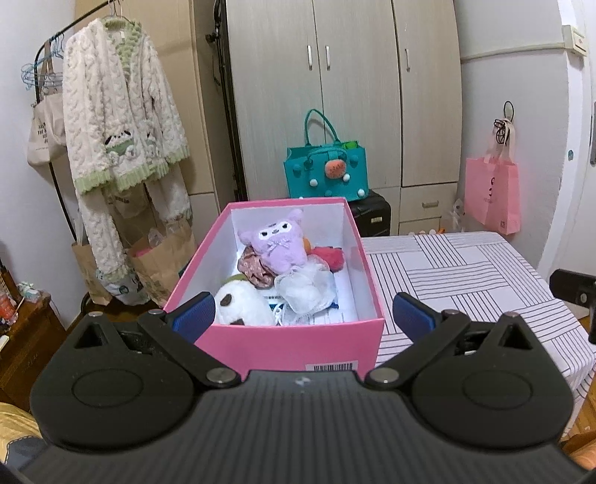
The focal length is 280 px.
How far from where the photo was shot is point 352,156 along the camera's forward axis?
95.3cm

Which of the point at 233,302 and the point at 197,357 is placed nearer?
the point at 197,357

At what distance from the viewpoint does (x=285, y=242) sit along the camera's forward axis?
378 mm

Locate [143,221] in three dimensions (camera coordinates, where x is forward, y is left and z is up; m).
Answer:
(1.247, 0.789, 0.043)

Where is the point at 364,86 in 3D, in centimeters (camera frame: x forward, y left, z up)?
(101.4, -26.3, 59.2)

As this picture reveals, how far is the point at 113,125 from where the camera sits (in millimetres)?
697

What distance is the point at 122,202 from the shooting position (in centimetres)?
117.5

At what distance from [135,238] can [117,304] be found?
451 mm

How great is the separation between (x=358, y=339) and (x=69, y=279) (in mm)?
1518

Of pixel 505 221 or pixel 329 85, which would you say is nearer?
pixel 505 221

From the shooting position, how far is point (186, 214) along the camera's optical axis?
1.243 meters

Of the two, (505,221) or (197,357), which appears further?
(505,221)

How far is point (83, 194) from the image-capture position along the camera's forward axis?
0.660m

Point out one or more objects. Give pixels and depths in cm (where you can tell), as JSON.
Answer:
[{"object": "pink box", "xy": [291, 346], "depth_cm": 22.4}, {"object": "brownish scrunchie", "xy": [253, 268], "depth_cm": 39.0}, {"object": "white plush", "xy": [242, 307], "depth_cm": 30.0}, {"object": "white mesh puff", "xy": [306, 285]}, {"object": "red plush", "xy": [330, 257]}, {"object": "purple plush", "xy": [276, 242], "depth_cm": 37.8}]

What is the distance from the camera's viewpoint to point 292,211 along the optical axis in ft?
1.549

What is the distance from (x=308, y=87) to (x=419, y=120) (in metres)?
0.513

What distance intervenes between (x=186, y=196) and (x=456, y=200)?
53.16 inches

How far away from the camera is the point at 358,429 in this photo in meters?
0.040
